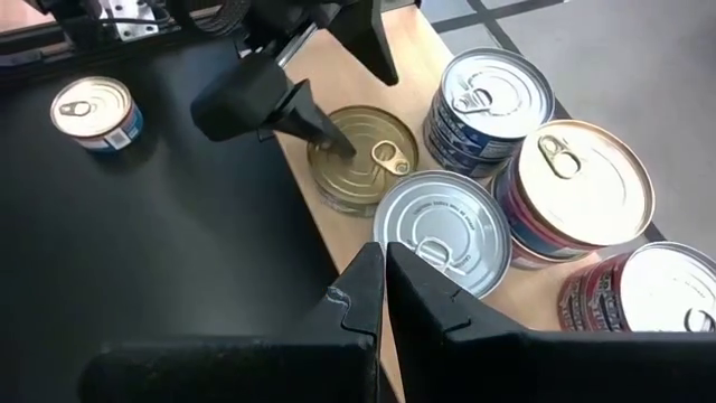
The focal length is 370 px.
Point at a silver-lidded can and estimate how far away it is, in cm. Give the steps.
Pixel: (95, 113)
Edge pixels: (78, 143), (120, 82)
Apparent size = √((120 - 78)² + (143 - 82)²) = 74 px
True size ≈ 8.7 cm
Depth = focal length · true size / apparent size = 370 · 8.7 / 74 = 43.5 cm
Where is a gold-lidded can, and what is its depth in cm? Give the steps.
Pixel: (354, 180)
Edge pixels: (321, 196), (395, 118)
Apparent size = √((395 - 321)² + (196 - 118)²) = 108 px
True size ≈ 8.8 cm
Depth = focal length · true size / apparent size = 370 · 8.8 / 108 = 30.1 cm
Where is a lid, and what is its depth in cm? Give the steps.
Pixel: (439, 214)
Edge pixels: (389, 192), (509, 257)
Apparent size = √((509 - 389)² + (257 - 192)²) = 136 px
True size ≈ 8.3 cm
Depth = focal length · true size / apparent size = 370 · 8.3 / 136 = 22.6 cm
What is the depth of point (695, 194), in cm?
149.6
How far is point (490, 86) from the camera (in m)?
0.28
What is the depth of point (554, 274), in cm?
28.3
